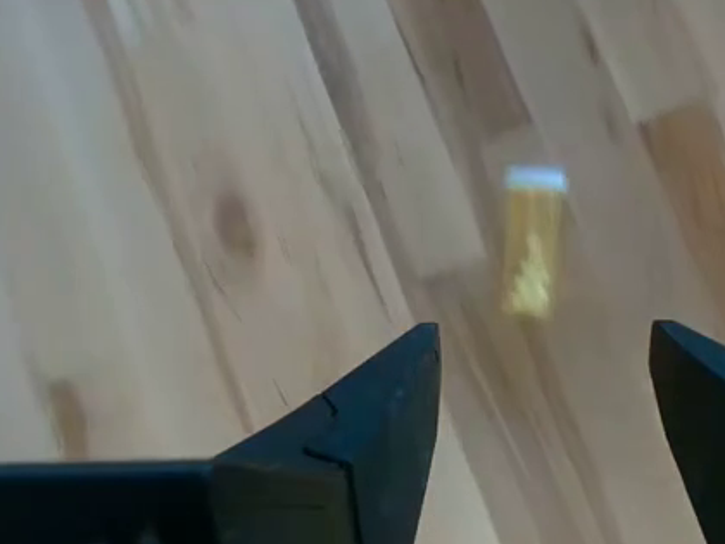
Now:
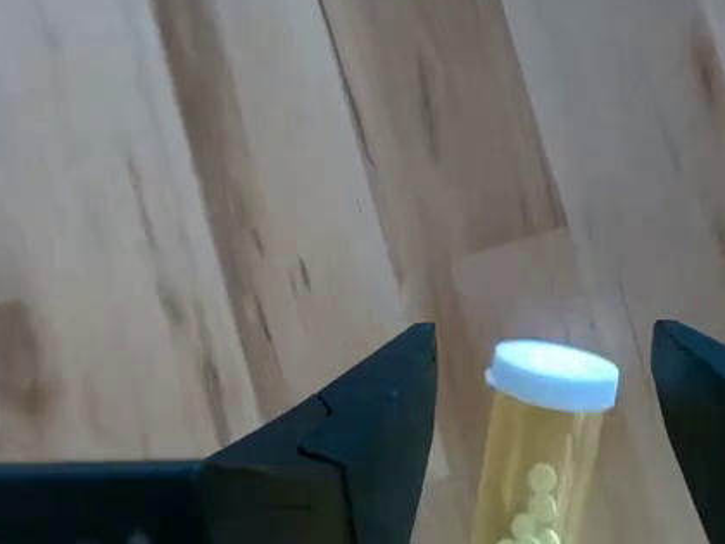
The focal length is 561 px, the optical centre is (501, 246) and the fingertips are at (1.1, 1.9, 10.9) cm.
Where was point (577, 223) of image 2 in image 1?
[538, 118]
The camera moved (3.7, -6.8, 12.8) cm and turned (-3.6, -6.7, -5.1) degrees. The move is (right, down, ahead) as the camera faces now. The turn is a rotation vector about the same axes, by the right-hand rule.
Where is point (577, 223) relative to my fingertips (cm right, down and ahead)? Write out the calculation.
Match in image 1: (538, 118)
Lens distortion: small
Corrected for the turn = (538, 118) rotated by (3.6, 6.7, 5.1) degrees = (619, 85)
Disparity in y = 85 − 223 = -138 px
Pixels from centre = 85 − 246 = -161 px
Depth = (focal length × move down − pixels from centre × move ahead) / disparity = (561 × (-6.8) − (-161) × 12.8) / (-138) = (-3814.8 − (-2060.8)) / (-138) = -1754 / (-138) = 12.7 cm
Right of the camera = (x − centre x) × depth / focal length = (577 − 501) × 12.7 / 561 = 1.7 cm
Down from the camera = (y − centre y) × depth / focal length = (223 − 246) × 12.7 / 561 = -0.5 cm
Offset = (right, down, depth) − fingertips = (1.7, -0.5, 12.7) − (1.1, 1.9, 10.9) = (0.6, -2.4, 1.8) cm
Is that point where the fingertips would close? no
